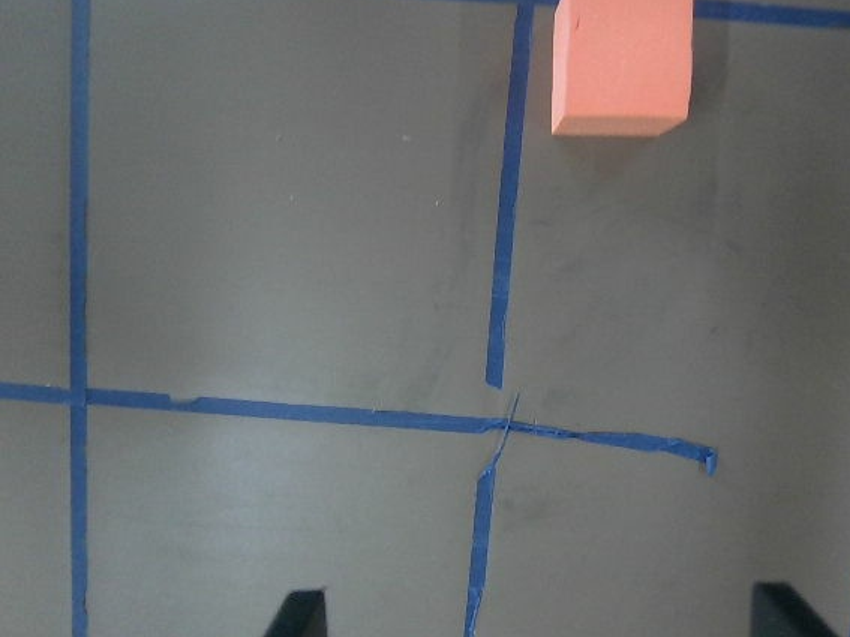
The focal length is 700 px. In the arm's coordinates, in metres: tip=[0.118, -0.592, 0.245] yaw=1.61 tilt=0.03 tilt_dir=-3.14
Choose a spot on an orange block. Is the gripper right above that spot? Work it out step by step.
Orange block: pixel (621, 42)
Spot straight below the gripper: (506, 419)
Offset right in the picture ≈ 0.054 m
Offset up in the picture ≈ 0.186 m
Picture right, in the arm's axes = (cos(yaw), sin(yaw)) = (cos(1.61), sin(1.61)) = (-0.039, 0.999)
Picture up, in the arm's axes = (-sin(yaw), cos(yaw)) = (-0.999, -0.039)
Move = offset right × picture right + offset up × picture up = 0.054 × (-0.039, 0.999) + 0.186 × (-0.999, -0.039) = (-0.188, 0.047) m
Target = tip + move = (0.118, -0.592) + (-0.188, 0.047) = (-0.070, -0.545) m
Distance to move = √((-0.188)² + 0.047²) = 0.194 m
Lined up (within 0.02 m)? 0.194 ≥ 0.02, so no
